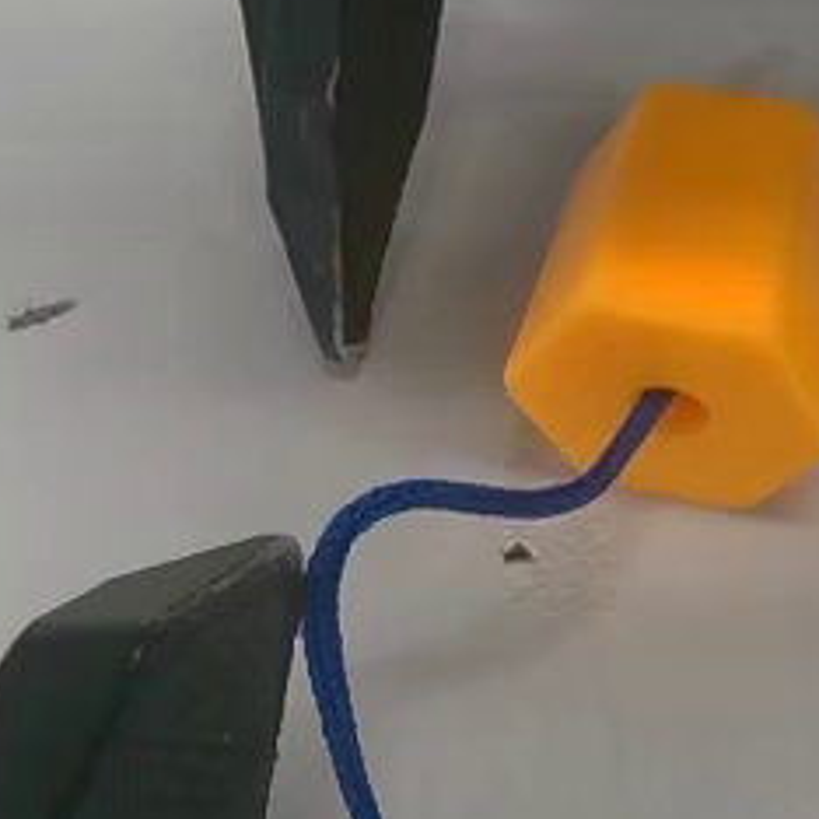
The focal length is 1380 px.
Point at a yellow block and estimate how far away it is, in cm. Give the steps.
Pixel: (705, 274)
Edge pixels: (645, 486), (775, 98)
Size in the image = sqrt((775 - 645)**2 + (486 - 98)**2) = 409 px
Actual size ~ 3.9 cm
Distance = focal length * actual size / size in the image = 1380 * 3.9 / 409 = 13.2 cm
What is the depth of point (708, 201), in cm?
12.5
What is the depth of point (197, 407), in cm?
14.4
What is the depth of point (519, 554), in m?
0.134
